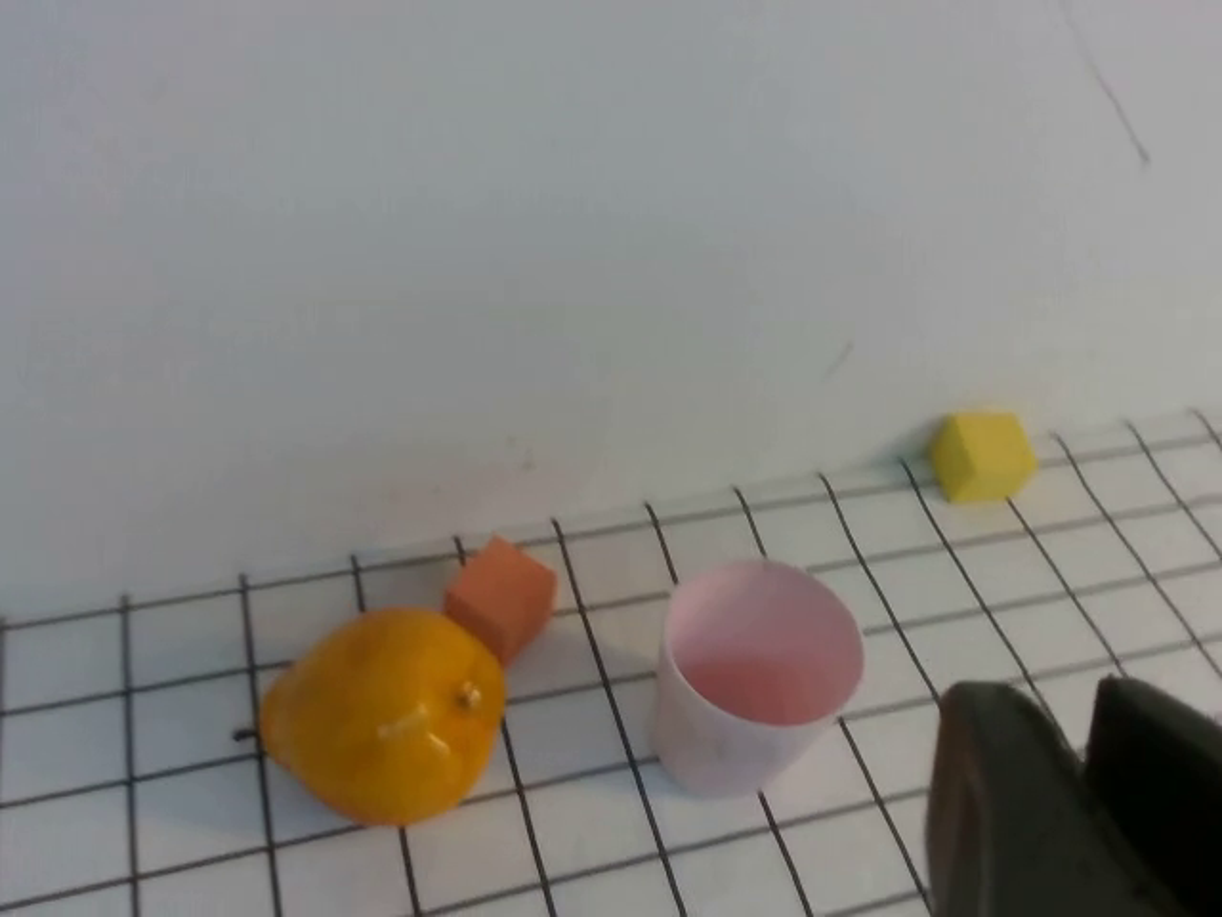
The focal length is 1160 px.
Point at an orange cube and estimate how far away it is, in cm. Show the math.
Pixel: (503, 597)
Opposite edges: (466, 564), (541, 629)
Size in pixels = sqrt((541 - 466)^2 + (629 - 564)^2) = 99 px
Real size ≈ 4.4 cm
Depth = focal length * real size / size in pixels = 1160 * 4.4 / 99 = 51.6 cm
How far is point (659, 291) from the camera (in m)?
0.466
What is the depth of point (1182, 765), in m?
0.098
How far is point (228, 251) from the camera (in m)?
0.391
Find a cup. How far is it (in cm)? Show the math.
Pixel: (760, 663)
Opposite edges: (747, 792), (771, 562)
Size in pixels = sqrt((771 - 747)^2 + (792 - 562)^2) = 231 px
Real size ≈ 9.4 cm
Depth = focal length * real size / size in pixels = 1160 * 9.4 / 231 = 47.2 cm
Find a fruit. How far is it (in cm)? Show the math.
Pixel: (384, 717)
Opposite edges: (318, 798), (463, 630)
Size in pixels = sqrt((463 - 318)^2 + (798 - 630)^2) = 222 px
Real size ≈ 8.2 cm
Depth = focal length * real size / size in pixels = 1160 * 8.2 / 222 = 42.8 cm
